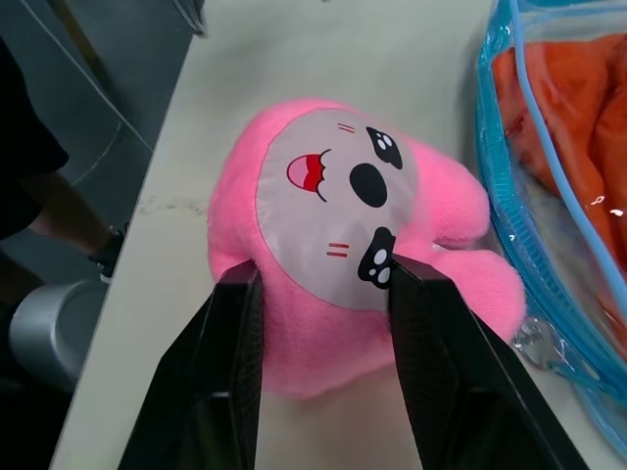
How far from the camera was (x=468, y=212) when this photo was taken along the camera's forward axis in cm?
13.3

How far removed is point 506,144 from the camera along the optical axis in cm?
16.3

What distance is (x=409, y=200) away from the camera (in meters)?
0.113

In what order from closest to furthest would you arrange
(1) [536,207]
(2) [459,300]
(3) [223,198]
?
(2) [459,300], (3) [223,198], (1) [536,207]

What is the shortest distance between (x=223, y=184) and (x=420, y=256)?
5.9 centimetres

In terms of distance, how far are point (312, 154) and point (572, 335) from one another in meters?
0.101

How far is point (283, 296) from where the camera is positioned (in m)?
0.088

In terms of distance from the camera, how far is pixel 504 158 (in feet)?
0.503

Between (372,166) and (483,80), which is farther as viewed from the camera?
(483,80)

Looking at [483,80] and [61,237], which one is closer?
[483,80]

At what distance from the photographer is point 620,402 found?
0.111m

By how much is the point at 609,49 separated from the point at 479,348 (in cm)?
18.6

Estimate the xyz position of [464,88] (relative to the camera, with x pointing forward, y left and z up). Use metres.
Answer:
(0.212, -0.087, 0.081)

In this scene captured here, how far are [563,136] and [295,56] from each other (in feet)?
0.559

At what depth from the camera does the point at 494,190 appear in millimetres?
149

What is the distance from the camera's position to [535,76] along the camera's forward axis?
0.167 m

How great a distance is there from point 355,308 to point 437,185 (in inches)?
2.47

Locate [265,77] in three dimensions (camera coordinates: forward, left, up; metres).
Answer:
(0.246, 0.027, 0.101)

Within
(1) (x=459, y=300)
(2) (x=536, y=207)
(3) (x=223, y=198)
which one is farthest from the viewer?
(2) (x=536, y=207)

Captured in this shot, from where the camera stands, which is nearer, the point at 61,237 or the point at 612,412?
the point at 612,412

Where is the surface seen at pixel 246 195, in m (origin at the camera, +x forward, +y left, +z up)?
(0.095, 0.015, 0.010)

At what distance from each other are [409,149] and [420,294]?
7.2 centimetres

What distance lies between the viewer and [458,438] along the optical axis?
0.202ft
